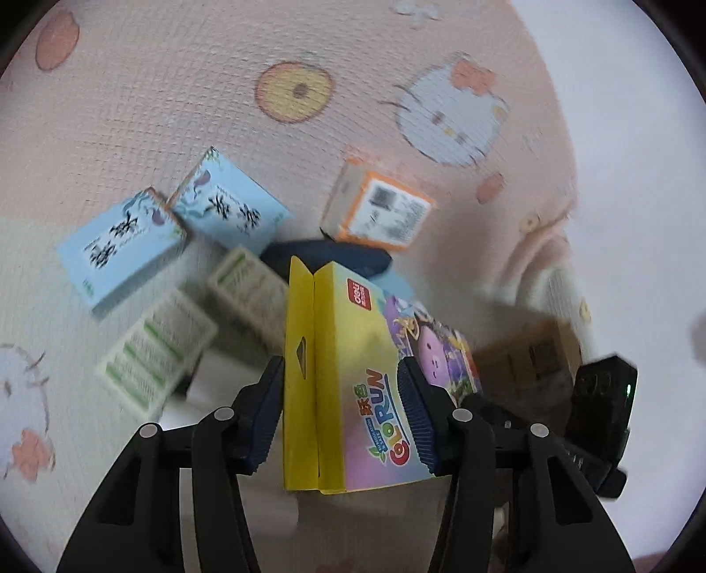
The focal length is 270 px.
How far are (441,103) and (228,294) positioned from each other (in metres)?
0.292

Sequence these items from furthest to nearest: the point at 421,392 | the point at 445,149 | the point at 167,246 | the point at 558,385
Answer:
1. the point at 445,149
2. the point at 558,385
3. the point at 167,246
4. the point at 421,392

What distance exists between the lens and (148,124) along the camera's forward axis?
5.99 inches

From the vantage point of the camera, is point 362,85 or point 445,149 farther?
point 445,149

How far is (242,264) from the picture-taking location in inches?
7.82

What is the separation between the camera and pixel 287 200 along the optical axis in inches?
10.13

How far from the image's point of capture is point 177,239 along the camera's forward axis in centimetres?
17.5

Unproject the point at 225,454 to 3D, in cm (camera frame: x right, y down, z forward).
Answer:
(-3.4, 4.4, 6.0)

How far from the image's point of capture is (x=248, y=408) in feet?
0.261

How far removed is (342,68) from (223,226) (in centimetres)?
17.5

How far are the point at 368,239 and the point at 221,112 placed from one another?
19.7 centimetres

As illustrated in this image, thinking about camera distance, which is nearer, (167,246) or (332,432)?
(332,432)

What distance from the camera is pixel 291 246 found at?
251 mm

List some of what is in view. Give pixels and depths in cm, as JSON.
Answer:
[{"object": "colourful crayon box", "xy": [353, 353], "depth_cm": 13.4}, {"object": "cartoon-cat mat", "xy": [177, 110], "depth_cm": 15.7}, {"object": "orange-edged white box", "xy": [380, 207], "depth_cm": 26.4}]

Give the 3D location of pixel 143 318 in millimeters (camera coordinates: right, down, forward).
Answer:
(-129, 16, 136)

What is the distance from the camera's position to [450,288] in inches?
19.07

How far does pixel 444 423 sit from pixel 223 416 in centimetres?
7.0

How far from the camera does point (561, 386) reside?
0.728 feet
